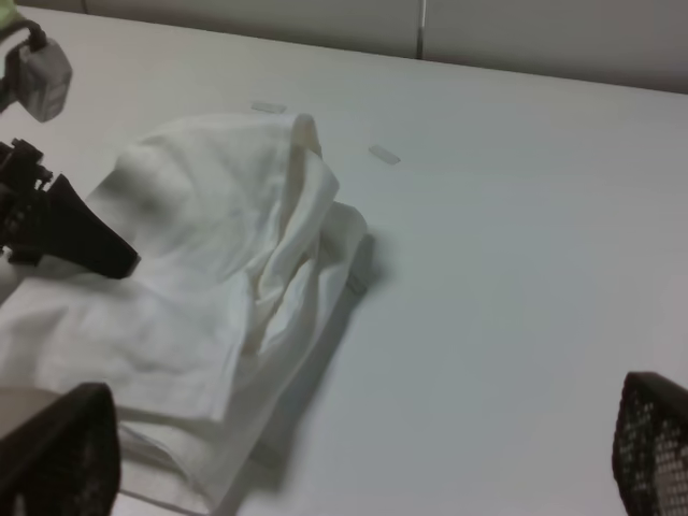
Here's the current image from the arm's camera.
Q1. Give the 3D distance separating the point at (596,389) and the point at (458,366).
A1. Approximately 84 mm

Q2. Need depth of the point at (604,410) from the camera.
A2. Approximately 393 mm

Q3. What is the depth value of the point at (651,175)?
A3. Approximately 543 mm

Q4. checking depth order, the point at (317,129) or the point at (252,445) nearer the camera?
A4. The point at (252,445)

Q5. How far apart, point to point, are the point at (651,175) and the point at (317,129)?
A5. Approximately 290 mm

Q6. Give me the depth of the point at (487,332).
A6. Approximately 433 mm

